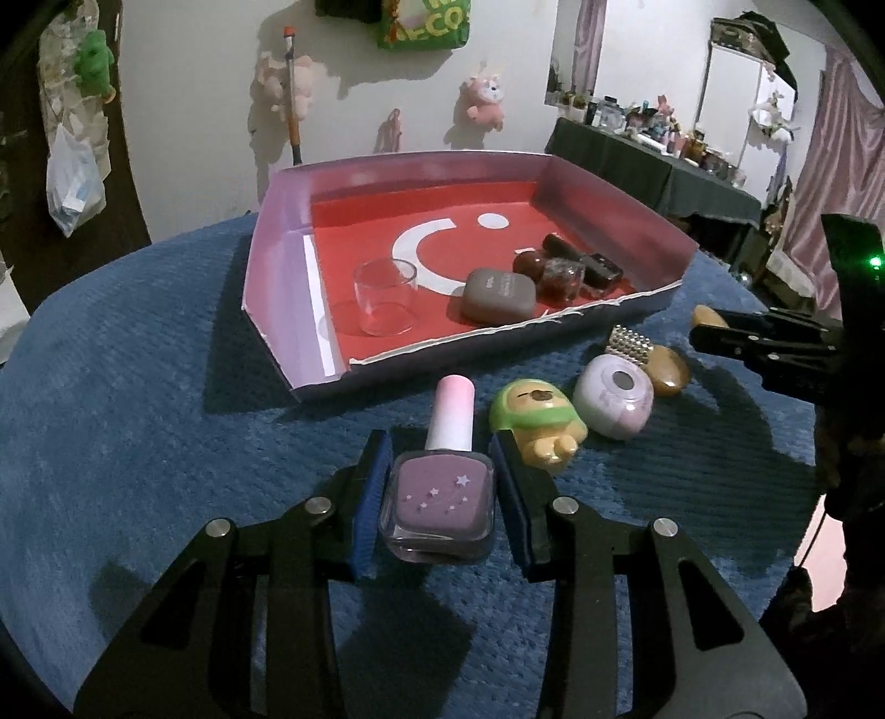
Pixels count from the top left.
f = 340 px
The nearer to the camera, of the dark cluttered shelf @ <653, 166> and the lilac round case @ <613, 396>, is the lilac round case.
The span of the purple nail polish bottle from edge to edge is 3.2 cm.
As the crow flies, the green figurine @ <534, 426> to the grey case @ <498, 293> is 10.4 cm.
